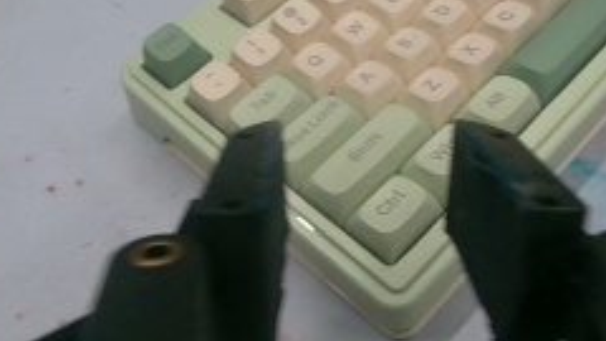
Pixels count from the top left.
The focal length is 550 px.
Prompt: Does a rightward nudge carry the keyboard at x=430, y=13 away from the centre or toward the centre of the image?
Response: away from the centre

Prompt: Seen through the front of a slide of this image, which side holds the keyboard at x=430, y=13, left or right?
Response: right

